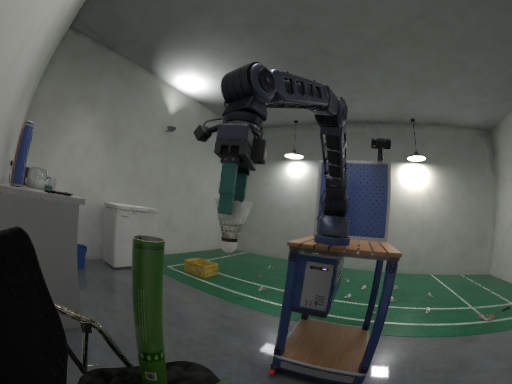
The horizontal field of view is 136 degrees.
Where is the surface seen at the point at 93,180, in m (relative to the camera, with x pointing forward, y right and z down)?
(2.386, -2.248, -0.159)

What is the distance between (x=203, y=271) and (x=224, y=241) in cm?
264.5

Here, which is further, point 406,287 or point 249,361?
point 406,287

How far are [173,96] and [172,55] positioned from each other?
3.373 ft

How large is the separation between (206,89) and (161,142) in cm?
127.9

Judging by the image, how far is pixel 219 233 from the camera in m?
5.061

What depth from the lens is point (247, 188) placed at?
5.285 meters

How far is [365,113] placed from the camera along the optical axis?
370.4 cm

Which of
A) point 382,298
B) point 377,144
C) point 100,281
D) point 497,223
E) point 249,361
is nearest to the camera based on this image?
point 382,298

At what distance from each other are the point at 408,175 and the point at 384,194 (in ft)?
10.274

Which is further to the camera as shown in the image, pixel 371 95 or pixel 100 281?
pixel 371 95

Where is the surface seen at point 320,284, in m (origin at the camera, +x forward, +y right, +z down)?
(0.955, 0.316, 0.452)

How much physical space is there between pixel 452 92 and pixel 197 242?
562.1 centimetres

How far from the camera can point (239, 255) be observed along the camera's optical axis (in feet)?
14.869

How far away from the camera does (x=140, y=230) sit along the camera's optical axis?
259.2cm

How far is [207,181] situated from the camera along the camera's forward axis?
460.4 cm

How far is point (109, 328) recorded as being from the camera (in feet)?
3.475

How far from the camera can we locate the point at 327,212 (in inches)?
42.40

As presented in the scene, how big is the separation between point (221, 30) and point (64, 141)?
2446mm

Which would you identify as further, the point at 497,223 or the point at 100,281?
the point at 497,223

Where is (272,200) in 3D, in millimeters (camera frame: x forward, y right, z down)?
(4931, 379, 195)

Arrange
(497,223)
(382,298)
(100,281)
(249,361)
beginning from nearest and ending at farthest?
(382,298), (249,361), (100,281), (497,223)

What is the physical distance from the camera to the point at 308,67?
2706mm
